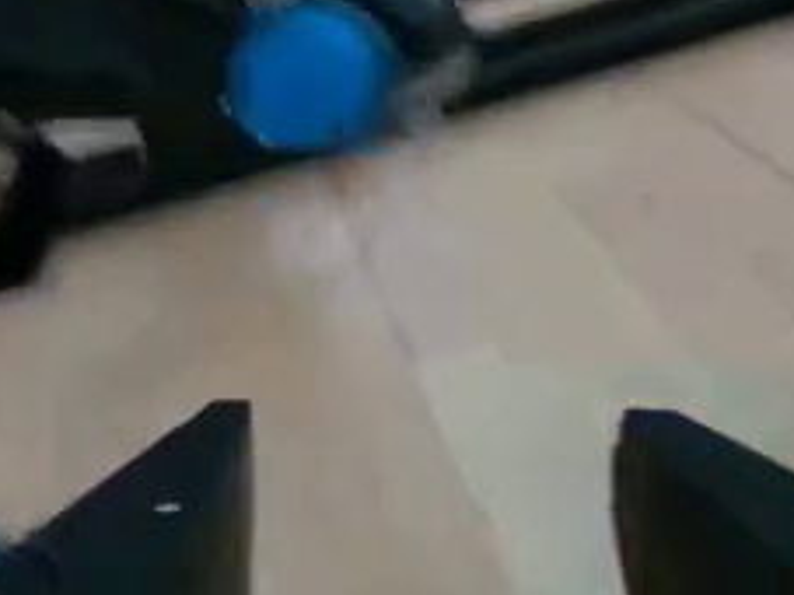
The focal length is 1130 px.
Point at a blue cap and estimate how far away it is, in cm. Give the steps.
Location: (320, 68)
Edges: (229, 77), (400, 77)
Size in pixels = 400 - 229 = 171 px
True size: about 2.5 cm
Depth = focal length * true size / size in pixels = 1130 * 2.5 / 171 = 16.5 cm
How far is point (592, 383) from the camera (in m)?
0.398
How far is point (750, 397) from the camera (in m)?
0.373
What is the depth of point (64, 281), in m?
0.569
